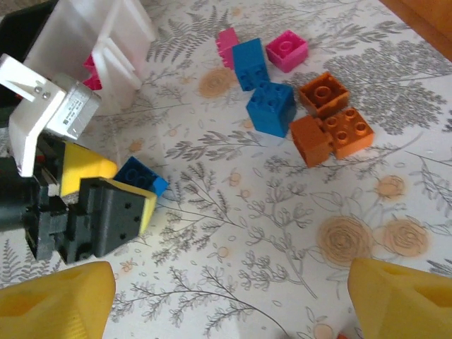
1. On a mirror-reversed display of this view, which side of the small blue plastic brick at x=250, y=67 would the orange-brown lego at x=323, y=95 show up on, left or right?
left
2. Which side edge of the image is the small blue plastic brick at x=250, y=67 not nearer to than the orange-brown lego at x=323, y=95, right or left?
right
